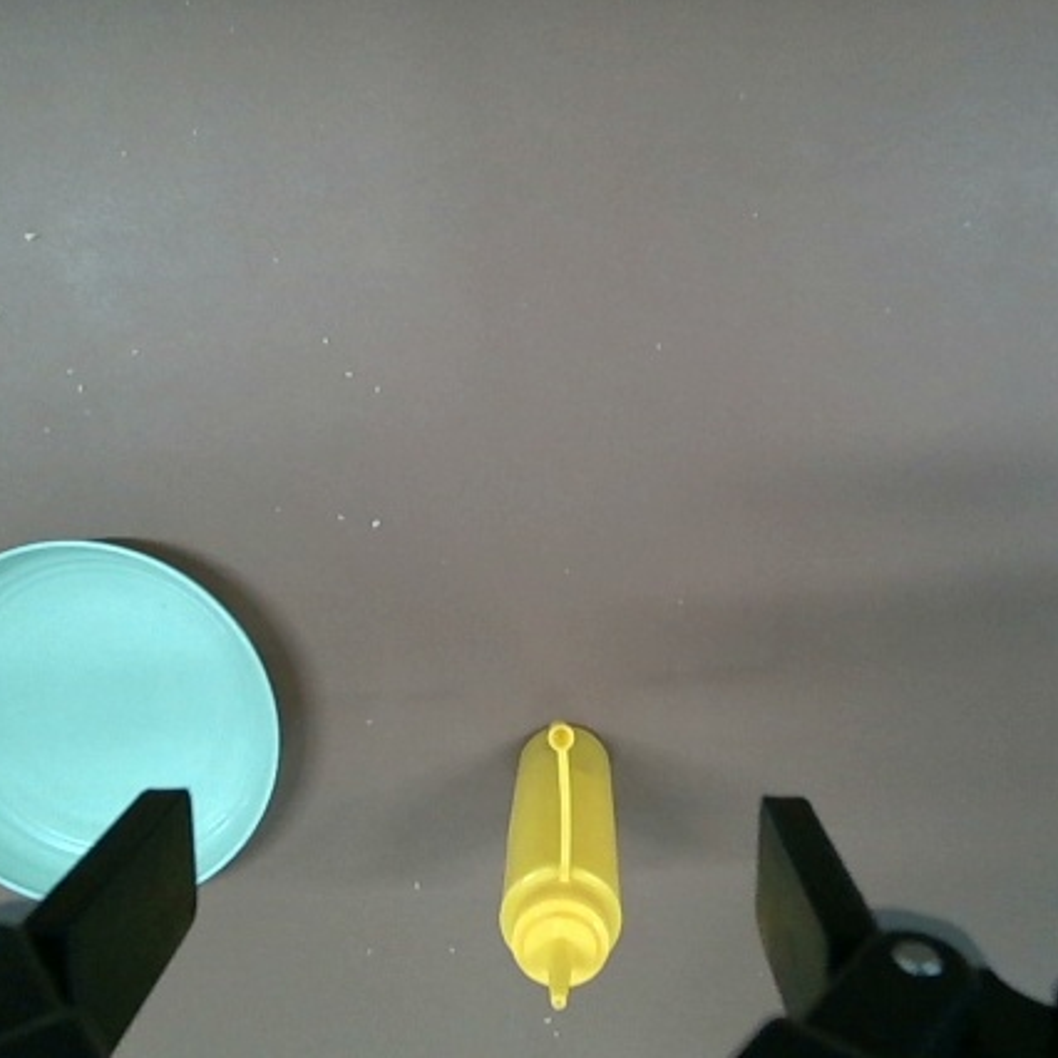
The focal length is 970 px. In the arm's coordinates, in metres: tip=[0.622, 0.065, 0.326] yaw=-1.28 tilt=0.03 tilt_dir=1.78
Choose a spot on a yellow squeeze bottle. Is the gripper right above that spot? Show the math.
Yellow squeeze bottle: at (562, 882)
Where the gripper would land: (544, 510)
Offset right in the picture ~ 0.010 m
Offset up in the picture ~ -0.129 m
Picture right, in the arm's axes = (cos(yaw), sin(yaw)) = (cos(-1.28), sin(-1.28)) = (0.287, -0.958)
Picture up, in the arm's axes = (-sin(yaw), cos(yaw)) = (0.958, 0.287)
Move = offset right * picture right + offset up * picture up = 0.010 * (0.287, -0.958) + (-0.129) * (0.958, 0.287) = (-0.121, -0.047) m
Goal = tip + move = (0.622, 0.065) + (-0.121, -0.047) = (0.501, 0.018) m
Length of the move = sqrt((-0.121)**2 + (-0.047)**2) = 0.130 m
Lined up (within 0.02 m)? 0.130 >= 0.02, so no
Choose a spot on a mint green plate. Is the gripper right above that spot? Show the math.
Mint green plate: at (78, 679)
Where the gripper would land: (544, 510)
Offset right in the picture ~ -0.247 m
Offset up in the picture ~ -0.088 m
Picture right, in the arm's axes = (cos(yaw), sin(yaw)) = (cos(-1.28), sin(-1.28)) = (0.287, -0.958)
Picture up, in the arm's axes = (-sin(yaw), cos(yaw)) = (0.958, 0.287)
Move = offset right * picture right + offset up * picture up = -0.247 * (0.287, -0.958) + (-0.088) * (0.958, 0.287) = (-0.155, 0.211) m
Goal = tip + move = (0.622, 0.065) + (-0.155, 0.211) = (0.467, 0.276) m
Length of the move = sqrt((-0.155)**2 + 0.211**2) = 0.262 m
Lined up (within 0.02 m)? 0.262 >= 0.02, so no
